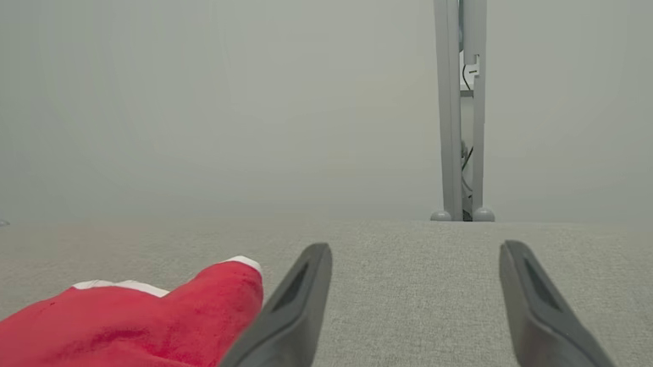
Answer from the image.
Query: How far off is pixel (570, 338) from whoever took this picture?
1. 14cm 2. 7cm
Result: 2. 7cm
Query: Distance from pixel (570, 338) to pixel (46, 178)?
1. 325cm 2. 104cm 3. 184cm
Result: 2. 104cm
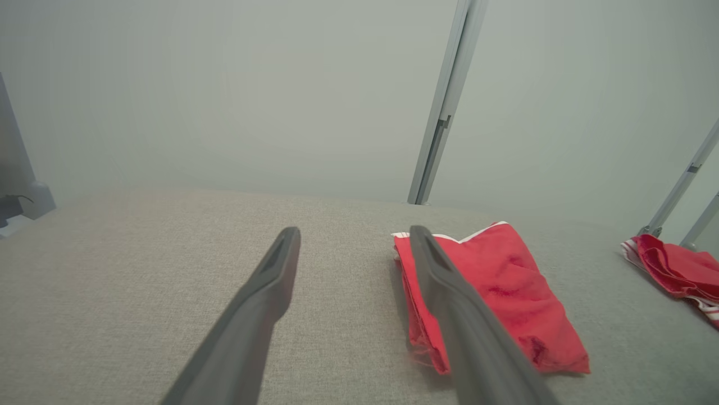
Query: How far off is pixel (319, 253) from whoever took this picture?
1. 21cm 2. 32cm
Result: 2. 32cm
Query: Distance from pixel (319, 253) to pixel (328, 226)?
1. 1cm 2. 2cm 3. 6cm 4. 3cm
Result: 3. 6cm
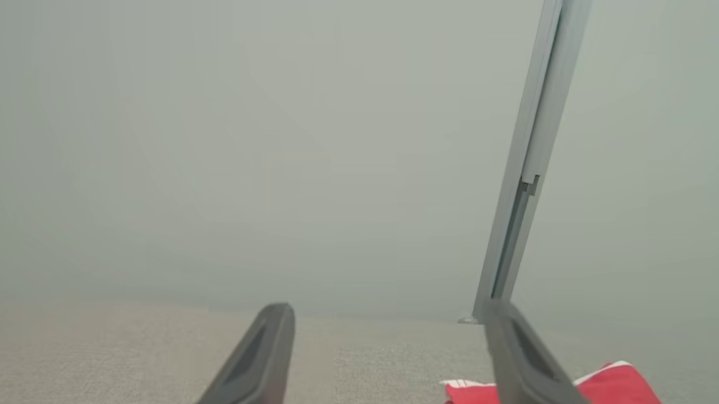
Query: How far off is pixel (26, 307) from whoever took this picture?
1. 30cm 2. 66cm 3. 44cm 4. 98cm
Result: 3. 44cm
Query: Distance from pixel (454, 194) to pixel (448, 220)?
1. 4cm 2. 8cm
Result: 1. 4cm
